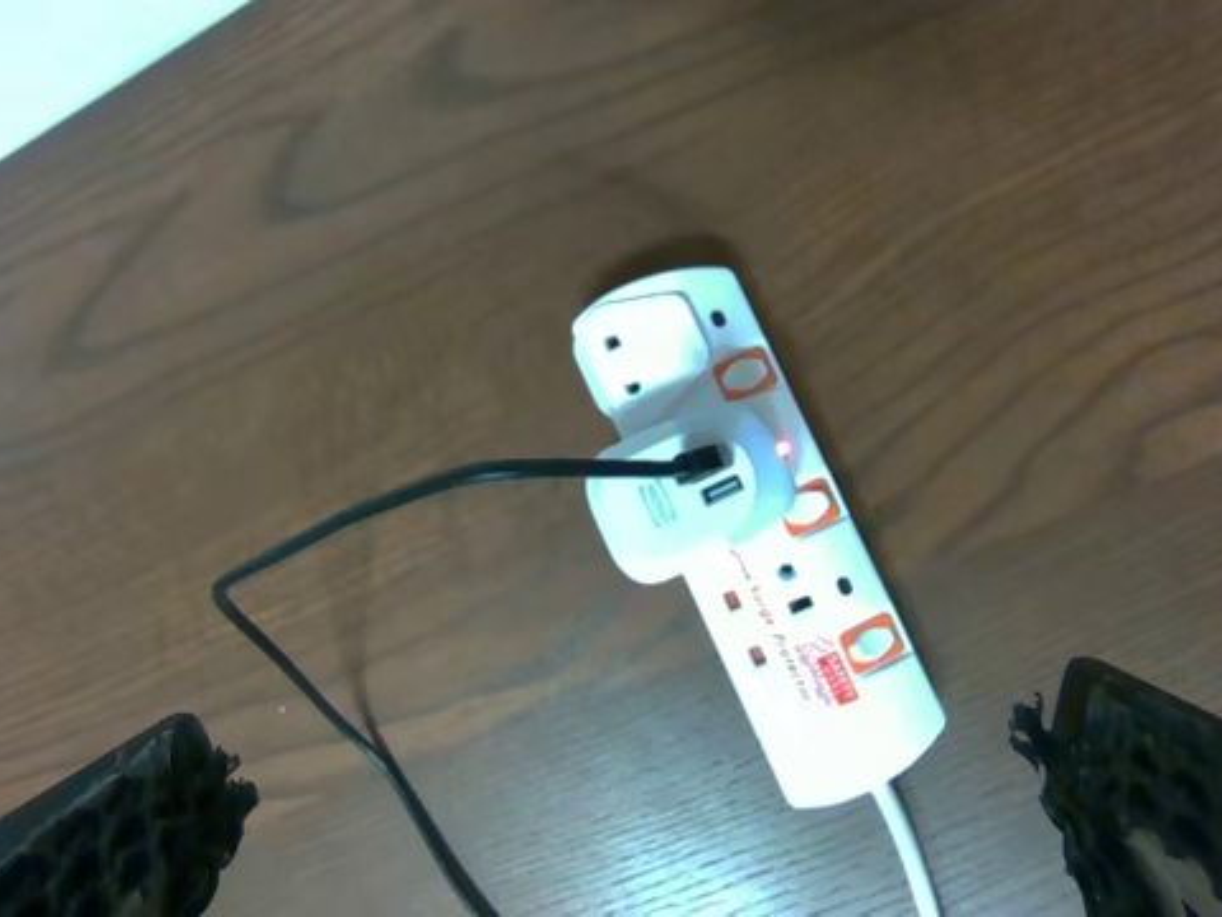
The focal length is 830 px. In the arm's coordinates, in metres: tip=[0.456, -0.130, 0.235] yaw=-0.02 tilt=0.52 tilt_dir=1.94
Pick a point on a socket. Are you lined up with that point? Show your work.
Socket: pixel (752, 551)
Spot straight below the gripper: (732, 579)
Gap right in the image ≈ 0.008 m
Gap up in the image ≈ 0.011 m
Image right, in the arm's axes = (cos(yaw), sin(yaw)) = (cos(-0.02), sin(-0.02)) = (1.000, -0.020)
Image up, in the arm's axes = (-sin(yaw), cos(yaw)) = (0.020, 1.000)
Move = gap right · image right + gap up · image up = 0.008 · (1.000, -0.020) + 0.011 · (0.020, 1.000) = (0.008, 0.011) m
Target = tip + move = (0.456, -0.130) + (0.008, 0.011) = (0.464, -0.119) m
Distance to move = √(0.008² + 0.011²) = 0.014 m
Lined up (within 0.02 m)? 0.014 < 0.02, so yes
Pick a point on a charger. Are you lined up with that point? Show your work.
Charger: pixel (673, 513)
Spot straight below the gripper: (732, 579)
Gap right in the image ≈ -0.017 m
Gap up in the image ≈ 0.025 m
Image right, in the arm's axes = (cos(yaw), sin(yaw)) = (cos(-0.02), sin(-0.02)) = (1.000, -0.020)
Image up, in the arm's axes = (-sin(yaw), cos(yaw)) = (0.020, 1.000)
Move = gap right · image right + gap up · image up = -0.017 · (1.000, -0.020) + 0.025 · (0.020, 1.000) = (-0.017, 0.025) m
Target = tip + move = (0.456, -0.130) + (-0.017, 0.025) = (0.439, -0.105) m
Distance to move = √((-0.017)² + 0.025²) = 0.030 m
Lined up (within 0.02 m)? 0.030 ≥ 0.02, so no
